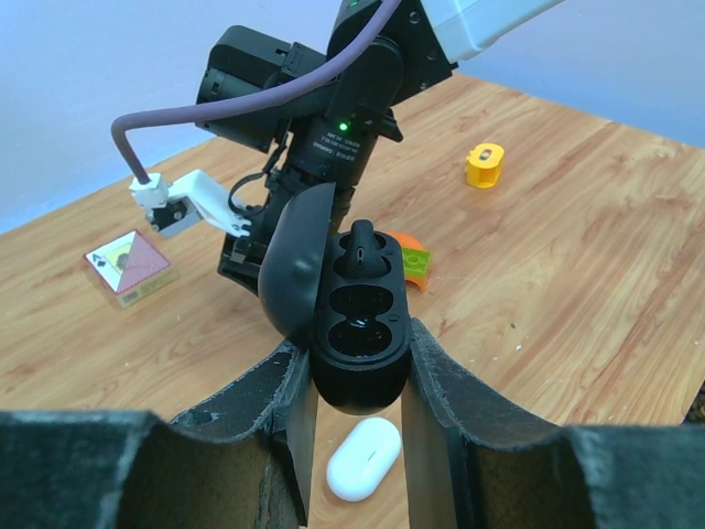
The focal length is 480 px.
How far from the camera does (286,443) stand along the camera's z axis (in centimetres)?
7.4

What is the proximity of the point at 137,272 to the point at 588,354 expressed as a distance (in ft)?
1.505

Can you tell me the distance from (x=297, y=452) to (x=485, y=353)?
374 millimetres

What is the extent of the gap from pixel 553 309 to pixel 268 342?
0.282 m

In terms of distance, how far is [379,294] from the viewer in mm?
126

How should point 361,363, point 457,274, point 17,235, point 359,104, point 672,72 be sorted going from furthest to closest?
point 672,72
point 17,235
point 457,274
point 359,104
point 361,363

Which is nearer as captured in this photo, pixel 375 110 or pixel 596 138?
pixel 375 110

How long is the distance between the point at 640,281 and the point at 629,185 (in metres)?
0.181

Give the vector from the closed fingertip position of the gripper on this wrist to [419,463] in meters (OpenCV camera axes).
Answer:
(0.011, 0.024, -0.049)

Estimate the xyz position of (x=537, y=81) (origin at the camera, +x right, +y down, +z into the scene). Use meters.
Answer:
(0.328, -0.325, 0.833)

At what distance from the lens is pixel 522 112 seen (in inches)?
30.16

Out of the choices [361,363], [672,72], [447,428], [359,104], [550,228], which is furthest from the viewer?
[672,72]

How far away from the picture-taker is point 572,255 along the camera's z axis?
0.521 m

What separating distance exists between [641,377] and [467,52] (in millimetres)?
319

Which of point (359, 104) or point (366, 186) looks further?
point (366, 186)

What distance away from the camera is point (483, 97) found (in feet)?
2.670

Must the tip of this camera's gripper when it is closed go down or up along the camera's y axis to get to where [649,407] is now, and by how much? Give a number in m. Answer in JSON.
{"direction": "down", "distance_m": 0.100}

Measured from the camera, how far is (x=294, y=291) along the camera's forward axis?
0.341ft

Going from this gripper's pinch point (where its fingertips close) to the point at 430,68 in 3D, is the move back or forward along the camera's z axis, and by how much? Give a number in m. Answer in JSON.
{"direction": "forward", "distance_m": 0.132}

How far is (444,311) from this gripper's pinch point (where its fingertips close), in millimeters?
337

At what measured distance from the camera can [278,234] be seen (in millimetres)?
119

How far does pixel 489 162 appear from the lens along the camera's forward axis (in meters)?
0.607

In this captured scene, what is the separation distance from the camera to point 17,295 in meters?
0.527

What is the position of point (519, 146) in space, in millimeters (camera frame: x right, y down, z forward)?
(245, -174, 691)

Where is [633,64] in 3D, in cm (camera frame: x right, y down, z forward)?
(42.8, -30.4, 70.6)

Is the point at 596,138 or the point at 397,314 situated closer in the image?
the point at 397,314

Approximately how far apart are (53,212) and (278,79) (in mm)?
485
